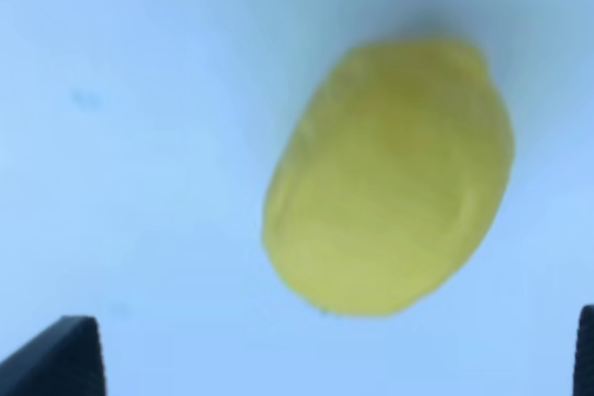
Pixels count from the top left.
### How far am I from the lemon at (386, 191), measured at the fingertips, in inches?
2.8

